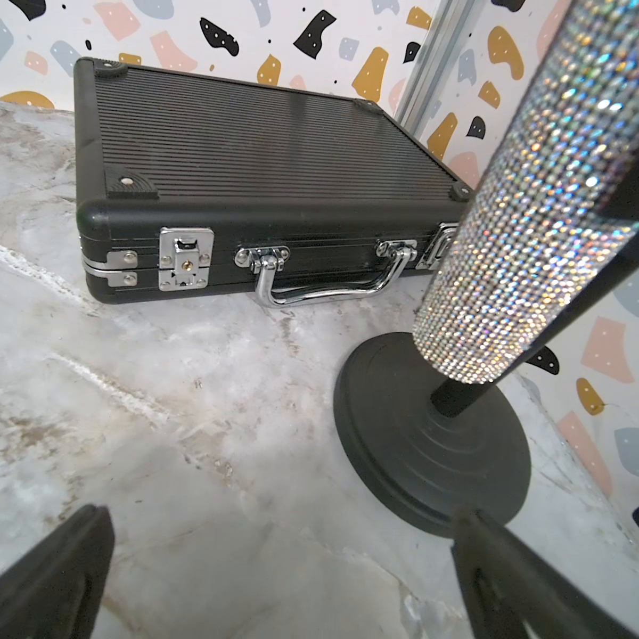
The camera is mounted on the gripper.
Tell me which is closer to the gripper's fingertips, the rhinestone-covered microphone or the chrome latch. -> rhinestone-covered microphone
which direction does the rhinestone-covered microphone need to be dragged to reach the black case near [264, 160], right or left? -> left
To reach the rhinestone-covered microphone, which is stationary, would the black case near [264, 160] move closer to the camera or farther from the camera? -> closer
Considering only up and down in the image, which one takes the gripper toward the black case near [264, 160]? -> up
